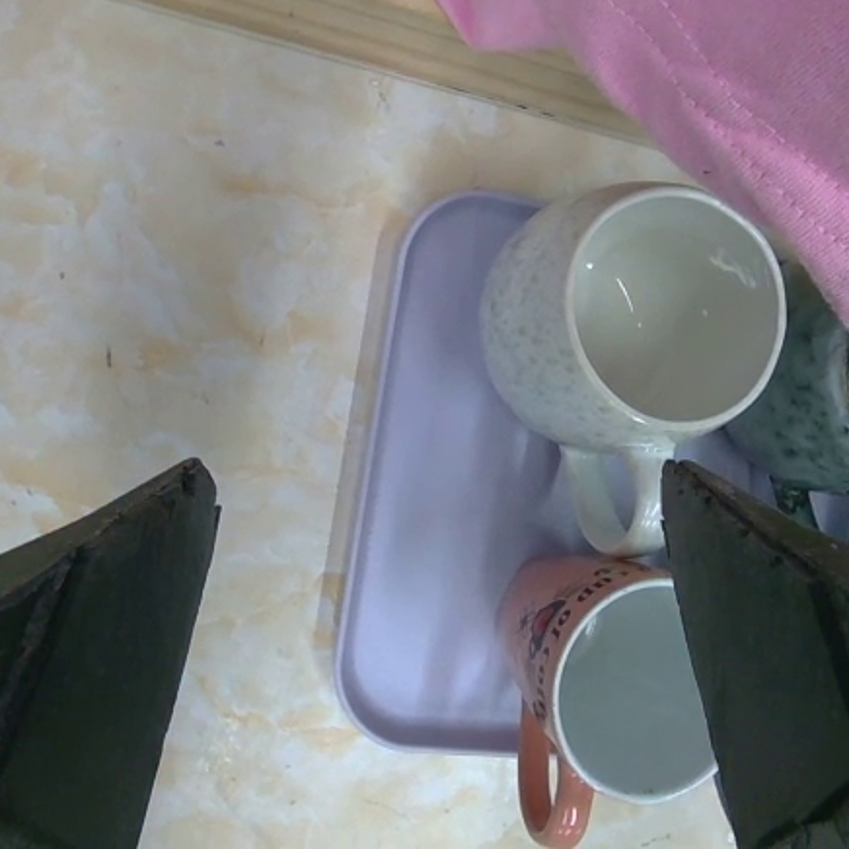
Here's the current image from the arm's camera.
**Question:** If the pale speckled cup at (633, 302) were pushed directly toward the centre of the photo, which way would it move in the image, left or right? Return JSON.
**Answer:** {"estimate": "left"}

**Question:** In an unaltered print of this photo, which half, left or right, should you tell a friend to check for the pale speckled cup at (633, 302)? Return JSON.
**Answer:** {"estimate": "right"}

